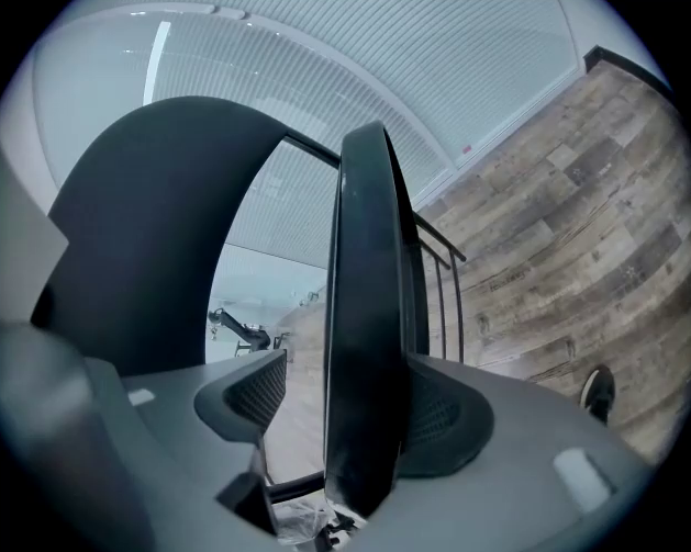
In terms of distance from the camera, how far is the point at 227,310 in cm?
212.4

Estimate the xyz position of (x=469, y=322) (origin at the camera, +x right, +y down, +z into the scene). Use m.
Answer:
(0.535, 0.200, 0.610)

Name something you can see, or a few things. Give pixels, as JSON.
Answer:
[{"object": "frame bars", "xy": [441, 295]}, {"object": "backrest", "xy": [157, 235]}]

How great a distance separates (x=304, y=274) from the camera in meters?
1.472

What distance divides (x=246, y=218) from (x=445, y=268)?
3.650 ft

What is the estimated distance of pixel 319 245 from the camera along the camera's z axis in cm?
113.5

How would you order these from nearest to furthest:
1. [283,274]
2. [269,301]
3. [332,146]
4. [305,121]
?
[305,121]
[332,146]
[283,274]
[269,301]

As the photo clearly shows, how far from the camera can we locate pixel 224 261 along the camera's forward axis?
3.878 ft

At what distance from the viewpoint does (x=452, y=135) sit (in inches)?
21.66

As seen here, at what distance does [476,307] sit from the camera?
1.962ft

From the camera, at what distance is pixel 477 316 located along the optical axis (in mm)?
588

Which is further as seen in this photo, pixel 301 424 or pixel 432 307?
pixel 301 424

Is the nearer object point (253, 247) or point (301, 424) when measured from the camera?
point (253, 247)

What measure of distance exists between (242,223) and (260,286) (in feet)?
2.943

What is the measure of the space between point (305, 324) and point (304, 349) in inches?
11.78

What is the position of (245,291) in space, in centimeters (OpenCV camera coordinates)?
(-110.8, 17.4, 167.5)

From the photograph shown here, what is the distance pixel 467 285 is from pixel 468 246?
0.185m

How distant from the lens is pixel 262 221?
890mm
